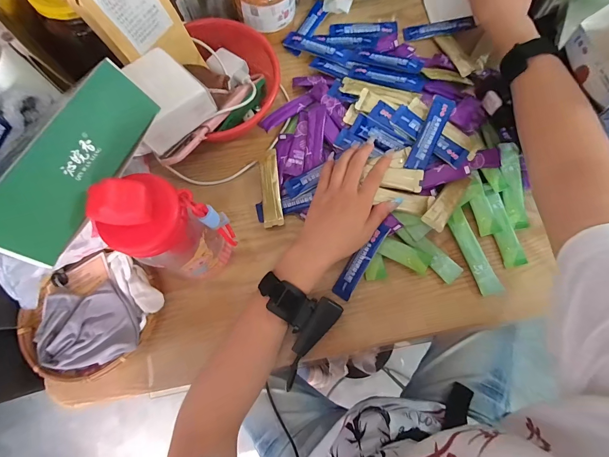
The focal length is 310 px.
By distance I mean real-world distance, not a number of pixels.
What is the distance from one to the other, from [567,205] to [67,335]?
0.535 m

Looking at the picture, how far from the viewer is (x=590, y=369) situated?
0.218 metres

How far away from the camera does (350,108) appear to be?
0.404m

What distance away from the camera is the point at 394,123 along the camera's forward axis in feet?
1.271

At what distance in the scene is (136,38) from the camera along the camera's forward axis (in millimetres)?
343

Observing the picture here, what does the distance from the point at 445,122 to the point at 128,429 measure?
3.893 ft

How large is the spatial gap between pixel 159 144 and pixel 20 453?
4.402 ft

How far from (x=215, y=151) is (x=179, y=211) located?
0.667 ft

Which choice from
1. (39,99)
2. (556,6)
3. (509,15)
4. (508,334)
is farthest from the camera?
(508,334)

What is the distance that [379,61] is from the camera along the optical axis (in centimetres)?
42.7

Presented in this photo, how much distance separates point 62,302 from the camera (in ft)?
1.182

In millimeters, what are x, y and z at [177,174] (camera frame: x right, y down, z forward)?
(-171, -73, 411)

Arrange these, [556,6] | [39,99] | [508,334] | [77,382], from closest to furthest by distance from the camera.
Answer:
[39,99], [77,382], [556,6], [508,334]

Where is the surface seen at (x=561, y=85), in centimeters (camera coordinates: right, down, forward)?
(26.1, -14.5, 31.0)

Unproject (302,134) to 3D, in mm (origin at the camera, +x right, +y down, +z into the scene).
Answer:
(-2, -128, 416)

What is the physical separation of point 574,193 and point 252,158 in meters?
0.360

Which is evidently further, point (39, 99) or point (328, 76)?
point (328, 76)

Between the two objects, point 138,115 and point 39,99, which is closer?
point 138,115

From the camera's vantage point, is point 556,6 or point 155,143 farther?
point 556,6

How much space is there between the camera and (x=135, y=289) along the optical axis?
0.361 metres

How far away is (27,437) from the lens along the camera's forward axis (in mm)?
1046

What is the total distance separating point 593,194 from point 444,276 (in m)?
0.166

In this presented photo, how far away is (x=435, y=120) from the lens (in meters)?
0.374
